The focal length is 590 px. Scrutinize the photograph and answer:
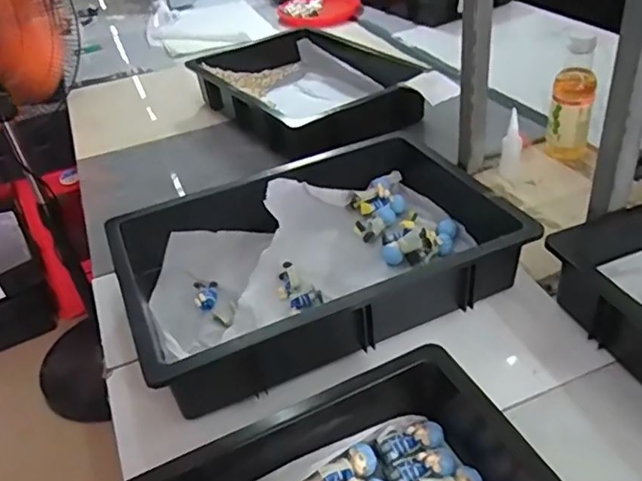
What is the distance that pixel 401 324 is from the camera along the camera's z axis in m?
0.652

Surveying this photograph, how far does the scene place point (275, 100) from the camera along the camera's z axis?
122.0cm

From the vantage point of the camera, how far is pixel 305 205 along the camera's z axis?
0.819 metres

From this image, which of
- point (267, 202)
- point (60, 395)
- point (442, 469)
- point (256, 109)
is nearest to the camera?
point (442, 469)

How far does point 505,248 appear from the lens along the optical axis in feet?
2.098

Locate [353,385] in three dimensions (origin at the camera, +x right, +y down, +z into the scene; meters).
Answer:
(0.028, 0.127, 0.517)

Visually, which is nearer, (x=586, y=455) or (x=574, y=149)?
(x=586, y=455)

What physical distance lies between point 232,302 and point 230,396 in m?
0.138

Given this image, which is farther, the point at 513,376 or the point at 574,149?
the point at 574,149

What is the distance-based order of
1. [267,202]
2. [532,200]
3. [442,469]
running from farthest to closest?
1. [532,200]
2. [267,202]
3. [442,469]

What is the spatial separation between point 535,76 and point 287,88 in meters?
0.707

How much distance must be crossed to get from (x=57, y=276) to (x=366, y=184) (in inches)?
54.22

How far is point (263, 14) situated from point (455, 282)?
1.346 m

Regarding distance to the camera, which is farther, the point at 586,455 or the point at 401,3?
the point at 401,3

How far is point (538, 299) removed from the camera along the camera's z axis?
2.285 ft

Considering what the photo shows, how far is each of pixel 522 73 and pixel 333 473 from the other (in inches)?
52.71

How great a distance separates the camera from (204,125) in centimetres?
121.2

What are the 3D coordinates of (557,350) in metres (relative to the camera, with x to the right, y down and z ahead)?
(0.257, 0.119, 0.642)

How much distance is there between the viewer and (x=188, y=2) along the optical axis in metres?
1.896

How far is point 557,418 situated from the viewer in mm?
582

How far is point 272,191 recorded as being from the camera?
76.8 centimetres

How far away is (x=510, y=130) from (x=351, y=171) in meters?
0.263

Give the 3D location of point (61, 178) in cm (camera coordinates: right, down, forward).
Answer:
(-74.7, -18.0, 170.8)
